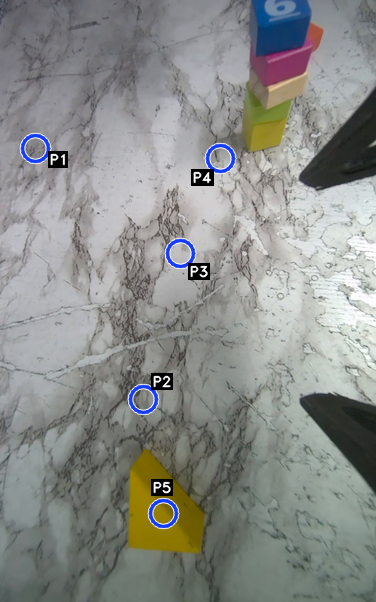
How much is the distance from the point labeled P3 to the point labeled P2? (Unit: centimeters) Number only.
13.1
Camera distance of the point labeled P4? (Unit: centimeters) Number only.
21.9
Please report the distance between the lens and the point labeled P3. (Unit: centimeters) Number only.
20.0
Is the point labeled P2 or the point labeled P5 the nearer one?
point labeled P5
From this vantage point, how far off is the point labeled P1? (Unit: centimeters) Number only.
25.8
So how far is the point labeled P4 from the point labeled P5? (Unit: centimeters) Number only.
29.3
